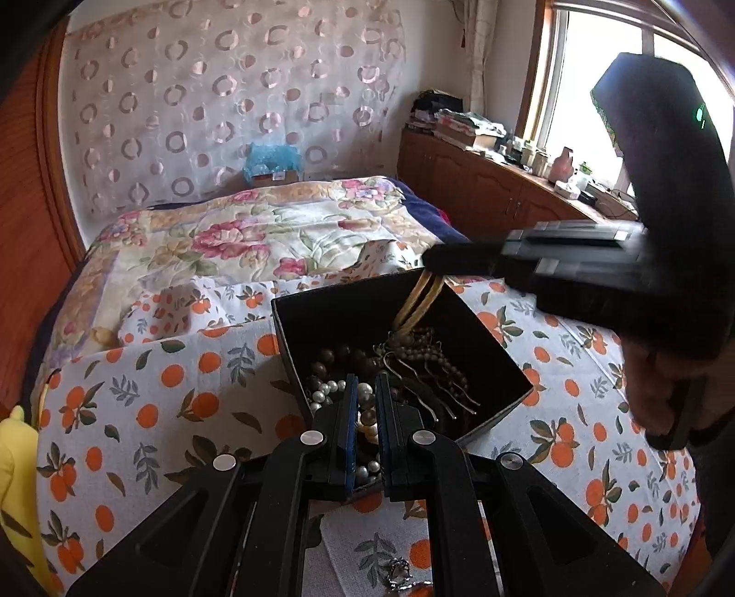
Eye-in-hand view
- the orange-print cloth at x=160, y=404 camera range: 16.3 cm.
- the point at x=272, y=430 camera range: 16.9 cm.
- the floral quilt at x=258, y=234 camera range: 87.9 cm.
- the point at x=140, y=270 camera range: 68.0 cm.
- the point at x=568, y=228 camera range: 12.3 cm.
